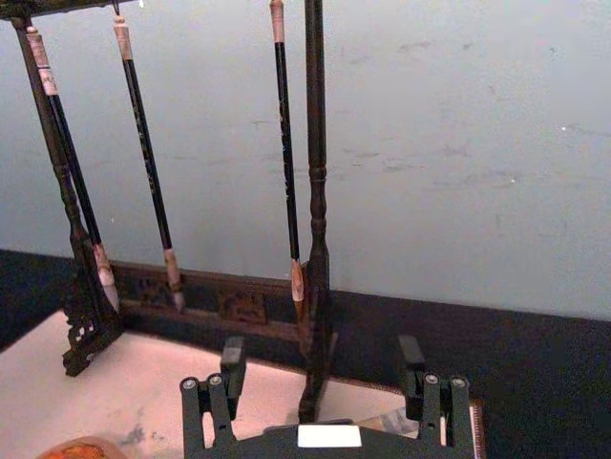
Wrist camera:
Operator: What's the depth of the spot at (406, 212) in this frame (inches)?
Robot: 17.1 in.
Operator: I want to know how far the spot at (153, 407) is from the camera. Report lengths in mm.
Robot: 342 mm.
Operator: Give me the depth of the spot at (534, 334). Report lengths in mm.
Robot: 394 mm.
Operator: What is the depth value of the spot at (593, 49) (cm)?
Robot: 32.3 cm.
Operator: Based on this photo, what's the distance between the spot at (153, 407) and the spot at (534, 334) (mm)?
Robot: 389 mm.
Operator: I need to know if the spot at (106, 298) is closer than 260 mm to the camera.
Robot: No.
